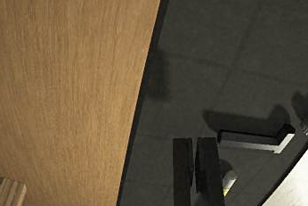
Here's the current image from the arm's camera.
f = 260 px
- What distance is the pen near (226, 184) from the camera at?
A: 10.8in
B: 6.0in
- B
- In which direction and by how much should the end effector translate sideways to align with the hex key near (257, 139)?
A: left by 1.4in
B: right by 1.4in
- B
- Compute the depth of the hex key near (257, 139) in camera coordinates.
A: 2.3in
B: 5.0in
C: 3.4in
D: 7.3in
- B
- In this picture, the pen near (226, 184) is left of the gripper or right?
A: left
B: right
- B
